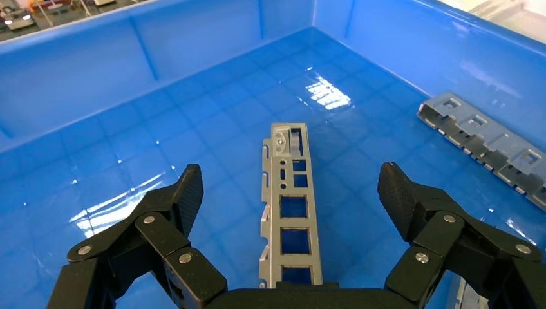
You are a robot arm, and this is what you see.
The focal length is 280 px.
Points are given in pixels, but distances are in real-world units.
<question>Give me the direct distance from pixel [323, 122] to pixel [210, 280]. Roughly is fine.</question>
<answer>21 cm</answer>
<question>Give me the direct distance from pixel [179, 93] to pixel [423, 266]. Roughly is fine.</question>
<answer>29 cm</answer>
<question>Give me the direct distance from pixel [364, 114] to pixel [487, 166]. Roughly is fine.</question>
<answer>11 cm</answer>
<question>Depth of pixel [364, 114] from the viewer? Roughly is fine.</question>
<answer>27 cm</answer>
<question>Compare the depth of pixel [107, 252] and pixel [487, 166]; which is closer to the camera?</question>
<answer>pixel [107, 252]</answer>
